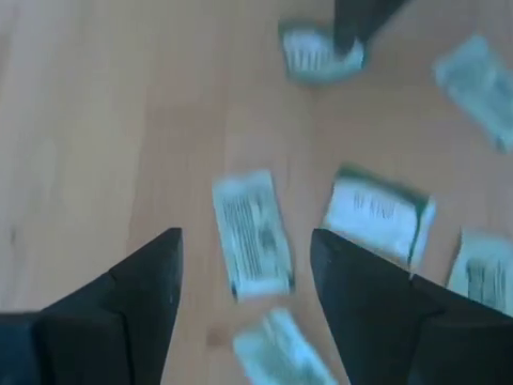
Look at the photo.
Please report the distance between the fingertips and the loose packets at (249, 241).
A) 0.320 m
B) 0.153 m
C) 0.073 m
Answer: C)
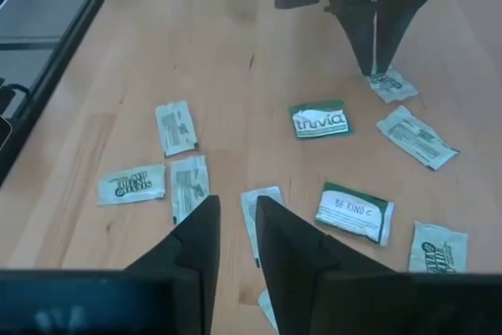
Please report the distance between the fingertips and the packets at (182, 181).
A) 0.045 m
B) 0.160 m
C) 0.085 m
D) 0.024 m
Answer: B)
